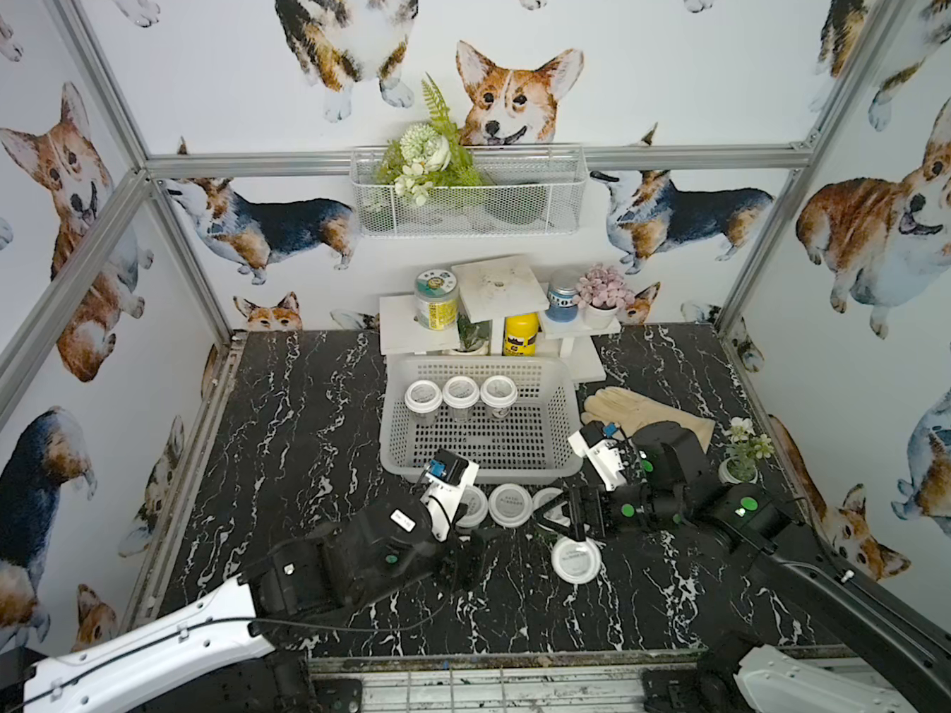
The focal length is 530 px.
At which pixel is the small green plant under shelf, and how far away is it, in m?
(473, 335), 1.121 m
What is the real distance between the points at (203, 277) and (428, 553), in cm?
86.4
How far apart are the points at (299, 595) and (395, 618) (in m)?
0.417
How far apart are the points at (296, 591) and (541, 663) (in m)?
0.497
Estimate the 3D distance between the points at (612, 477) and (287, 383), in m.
0.746
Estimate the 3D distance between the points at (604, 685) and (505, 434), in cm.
45.0
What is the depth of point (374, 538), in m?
0.459
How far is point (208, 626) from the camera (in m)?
0.449
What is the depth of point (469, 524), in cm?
86.8
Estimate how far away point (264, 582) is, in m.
0.475
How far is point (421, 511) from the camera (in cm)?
50.2
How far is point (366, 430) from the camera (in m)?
1.065
